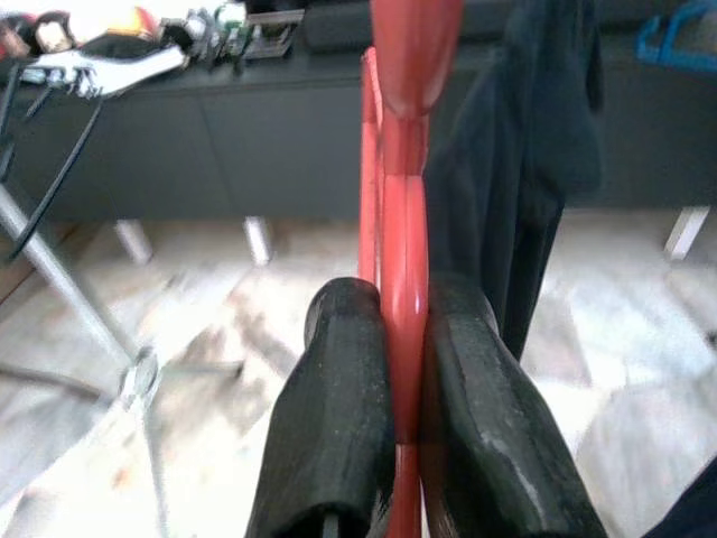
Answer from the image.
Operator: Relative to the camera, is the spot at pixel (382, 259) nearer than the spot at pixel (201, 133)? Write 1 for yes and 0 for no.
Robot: 1
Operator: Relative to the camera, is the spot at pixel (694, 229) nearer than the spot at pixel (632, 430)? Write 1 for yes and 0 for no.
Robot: 0
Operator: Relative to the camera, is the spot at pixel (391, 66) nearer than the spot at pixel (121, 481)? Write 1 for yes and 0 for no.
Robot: 1
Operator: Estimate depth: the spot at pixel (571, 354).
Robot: 998 mm
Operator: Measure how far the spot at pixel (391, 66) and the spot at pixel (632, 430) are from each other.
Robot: 1009 mm
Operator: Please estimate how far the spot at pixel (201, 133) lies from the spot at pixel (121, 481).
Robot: 729 mm
